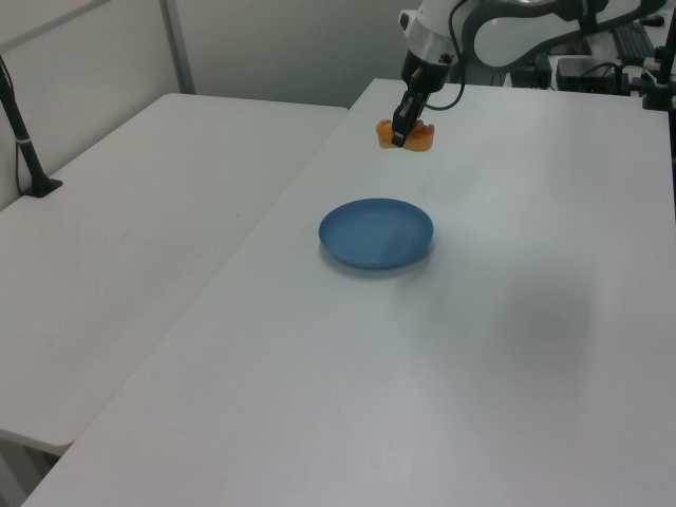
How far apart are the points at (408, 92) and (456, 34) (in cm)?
12.6
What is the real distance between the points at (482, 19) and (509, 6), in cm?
3.8
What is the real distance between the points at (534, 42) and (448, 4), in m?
0.152
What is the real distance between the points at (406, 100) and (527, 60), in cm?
23.6
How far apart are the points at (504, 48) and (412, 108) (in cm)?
23.5
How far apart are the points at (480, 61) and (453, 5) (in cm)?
10.8
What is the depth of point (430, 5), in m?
0.961
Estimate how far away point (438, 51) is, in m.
0.992
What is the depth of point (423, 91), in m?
1.051
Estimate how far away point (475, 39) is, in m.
0.877
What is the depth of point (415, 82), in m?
1.044
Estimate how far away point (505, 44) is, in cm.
86.4
